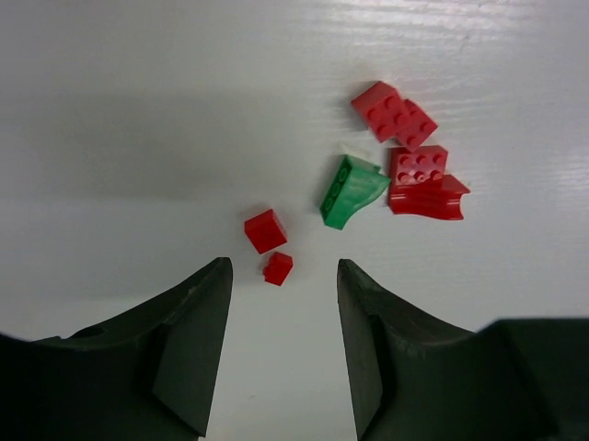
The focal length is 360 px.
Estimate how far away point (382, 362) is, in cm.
6.8
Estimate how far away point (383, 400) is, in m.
0.067
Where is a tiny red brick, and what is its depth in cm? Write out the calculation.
Pixel: (277, 267)
Edge pixels: (270, 282), (284, 253)
Apparent size = √((284 − 270)² + (282 − 253)²) = 32 px
Real size ≈ 1.8 cm
Distance from the camera = focal length × real size / apparent size = 360 × 1.8 / 32 = 20.2 cm
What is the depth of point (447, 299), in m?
0.225
